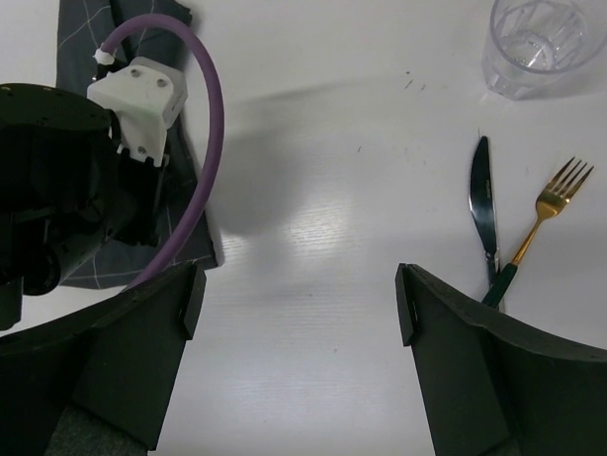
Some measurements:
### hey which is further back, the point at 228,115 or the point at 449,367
It's the point at 228,115.

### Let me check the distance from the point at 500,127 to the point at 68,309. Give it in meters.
Around 0.537m.

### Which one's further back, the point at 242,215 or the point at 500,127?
It would be the point at 242,215.

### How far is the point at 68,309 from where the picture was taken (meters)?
Roughly 0.490m from the viewpoint.

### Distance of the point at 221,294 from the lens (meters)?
It's 0.436m away.

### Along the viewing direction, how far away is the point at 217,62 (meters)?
0.437m, roughly.

